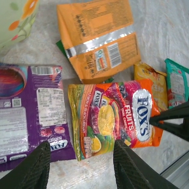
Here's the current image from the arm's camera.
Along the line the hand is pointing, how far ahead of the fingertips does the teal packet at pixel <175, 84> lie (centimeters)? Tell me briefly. 31.8 cm in the pointing direction.
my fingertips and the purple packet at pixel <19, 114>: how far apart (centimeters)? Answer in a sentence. The fingertips are 15.0 cm from the purple packet at pixel <19, 114>.
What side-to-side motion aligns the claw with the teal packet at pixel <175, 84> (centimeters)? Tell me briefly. Should be 25.9 cm right.
